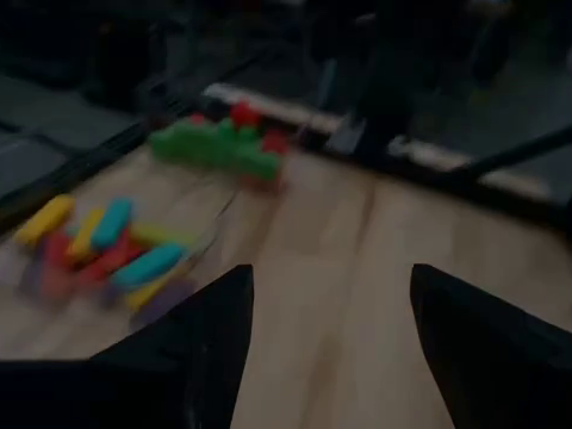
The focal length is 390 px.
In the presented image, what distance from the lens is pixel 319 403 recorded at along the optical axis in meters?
0.355

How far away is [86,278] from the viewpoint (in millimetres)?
399

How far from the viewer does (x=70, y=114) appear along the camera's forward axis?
2442 millimetres

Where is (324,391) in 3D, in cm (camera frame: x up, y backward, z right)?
(-17.0, -36.6, 3.7)

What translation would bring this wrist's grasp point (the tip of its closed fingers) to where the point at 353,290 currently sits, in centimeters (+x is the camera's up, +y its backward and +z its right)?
(-7.4, -36.5, 6.9)

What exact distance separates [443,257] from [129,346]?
0.550 metres

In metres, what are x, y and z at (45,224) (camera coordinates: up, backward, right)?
(-0.012, -0.456, -0.278)

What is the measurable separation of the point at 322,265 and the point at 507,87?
14.618ft

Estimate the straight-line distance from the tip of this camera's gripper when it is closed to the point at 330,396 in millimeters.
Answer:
298

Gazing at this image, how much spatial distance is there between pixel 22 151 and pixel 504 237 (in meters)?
2.284

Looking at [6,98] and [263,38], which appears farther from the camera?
[263,38]

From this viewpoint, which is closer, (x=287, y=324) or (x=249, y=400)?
(x=249, y=400)

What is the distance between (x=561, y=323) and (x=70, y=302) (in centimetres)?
58.9

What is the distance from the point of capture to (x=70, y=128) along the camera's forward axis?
2.317 m

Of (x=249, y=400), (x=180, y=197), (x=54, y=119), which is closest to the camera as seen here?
(x=249, y=400)

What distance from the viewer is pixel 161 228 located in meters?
0.507

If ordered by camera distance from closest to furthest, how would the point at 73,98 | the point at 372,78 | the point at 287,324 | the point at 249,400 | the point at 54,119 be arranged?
the point at 249,400
the point at 287,324
the point at 372,78
the point at 54,119
the point at 73,98

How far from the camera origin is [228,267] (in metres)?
0.472

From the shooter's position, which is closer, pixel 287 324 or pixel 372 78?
pixel 287 324

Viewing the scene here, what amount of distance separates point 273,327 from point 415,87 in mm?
440

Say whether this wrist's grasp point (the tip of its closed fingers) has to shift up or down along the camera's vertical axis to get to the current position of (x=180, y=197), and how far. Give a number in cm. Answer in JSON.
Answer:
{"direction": "up", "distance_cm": 4.5}

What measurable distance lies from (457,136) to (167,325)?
10.457 ft

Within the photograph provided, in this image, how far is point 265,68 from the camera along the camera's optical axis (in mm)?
3477

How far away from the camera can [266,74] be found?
11.057ft

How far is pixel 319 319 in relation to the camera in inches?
16.96

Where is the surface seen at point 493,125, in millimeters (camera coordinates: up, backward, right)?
(751, -3183, 1760)

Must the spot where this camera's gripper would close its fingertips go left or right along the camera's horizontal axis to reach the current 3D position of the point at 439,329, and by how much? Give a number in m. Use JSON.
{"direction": "right", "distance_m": 0.021}
